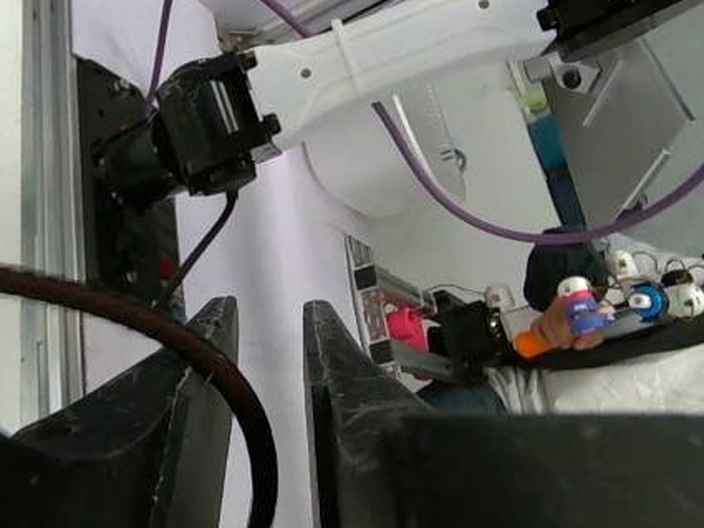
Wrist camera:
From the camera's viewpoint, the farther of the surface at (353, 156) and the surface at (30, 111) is the surface at (353, 156).
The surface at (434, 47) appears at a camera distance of 41.9 cm.
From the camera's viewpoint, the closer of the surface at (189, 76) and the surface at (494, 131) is the surface at (189, 76).
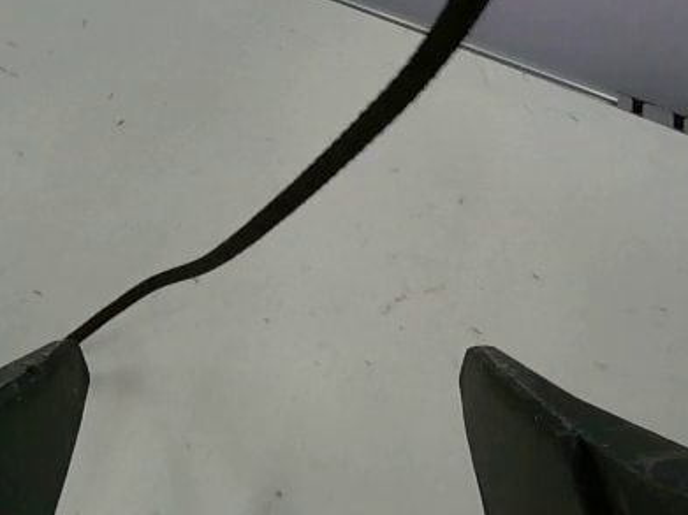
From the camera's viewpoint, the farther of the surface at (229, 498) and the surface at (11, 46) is the surface at (11, 46).
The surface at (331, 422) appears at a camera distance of 25.1 cm.
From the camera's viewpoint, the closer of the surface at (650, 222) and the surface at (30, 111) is the surface at (30, 111).
